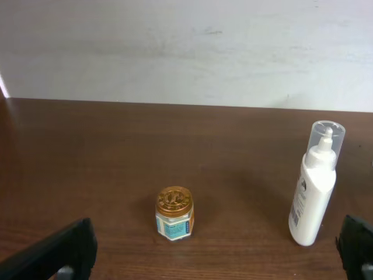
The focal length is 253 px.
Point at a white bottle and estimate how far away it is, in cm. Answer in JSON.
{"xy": [314, 186], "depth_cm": 23.8}
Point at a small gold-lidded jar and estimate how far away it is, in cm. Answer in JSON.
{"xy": [174, 214], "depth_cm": 26.4}
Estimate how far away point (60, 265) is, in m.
0.075
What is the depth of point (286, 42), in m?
0.557
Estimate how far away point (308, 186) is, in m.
0.244
